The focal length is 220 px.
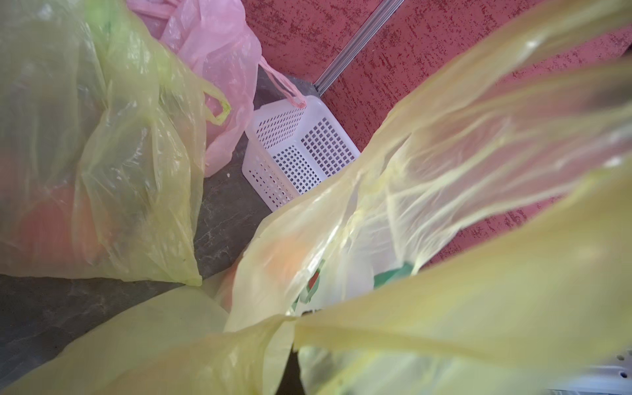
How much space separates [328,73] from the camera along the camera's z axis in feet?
2.58

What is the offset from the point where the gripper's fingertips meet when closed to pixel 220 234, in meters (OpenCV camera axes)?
(-0.136, 0.003, 0.231)

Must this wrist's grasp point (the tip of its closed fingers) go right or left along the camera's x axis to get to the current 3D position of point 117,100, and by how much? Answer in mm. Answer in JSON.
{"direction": "left", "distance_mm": 137}

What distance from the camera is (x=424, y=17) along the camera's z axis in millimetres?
611

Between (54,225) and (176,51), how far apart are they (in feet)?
0.63

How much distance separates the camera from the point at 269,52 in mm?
585

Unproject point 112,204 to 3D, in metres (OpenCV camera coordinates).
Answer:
(-0.156, 0.006, 0.172)

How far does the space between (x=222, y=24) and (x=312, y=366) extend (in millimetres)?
316

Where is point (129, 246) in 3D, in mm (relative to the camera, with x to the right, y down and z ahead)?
(-155, 40, 187)

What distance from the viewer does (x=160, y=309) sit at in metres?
0.24

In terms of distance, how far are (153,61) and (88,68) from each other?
41 mm

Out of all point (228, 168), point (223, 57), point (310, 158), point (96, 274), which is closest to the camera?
point (96, 274)

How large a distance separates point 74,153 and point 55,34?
2.54 inches

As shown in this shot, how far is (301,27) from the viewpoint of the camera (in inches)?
22.41

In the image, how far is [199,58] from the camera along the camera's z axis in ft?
0.79

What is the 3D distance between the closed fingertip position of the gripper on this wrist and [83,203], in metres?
0.18

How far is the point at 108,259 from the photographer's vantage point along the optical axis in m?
0.18

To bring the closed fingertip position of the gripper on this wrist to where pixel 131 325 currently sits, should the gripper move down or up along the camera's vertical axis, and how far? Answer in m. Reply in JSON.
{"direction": "down", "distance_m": 0.070}

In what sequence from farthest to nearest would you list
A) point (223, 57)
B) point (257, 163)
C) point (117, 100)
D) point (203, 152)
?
point (257, 163)
point (223, 57)
point (203, 152)
point (117, 100)

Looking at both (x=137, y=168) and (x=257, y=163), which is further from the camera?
(x=257, y=163)

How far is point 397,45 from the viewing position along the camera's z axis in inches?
26.11

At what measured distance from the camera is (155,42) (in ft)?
0.57

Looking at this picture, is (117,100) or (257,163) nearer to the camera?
(117,100)

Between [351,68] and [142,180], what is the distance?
2.457 ft

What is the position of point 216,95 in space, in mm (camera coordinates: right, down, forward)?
(-113, -109, 258)

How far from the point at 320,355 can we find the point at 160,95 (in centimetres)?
21.7
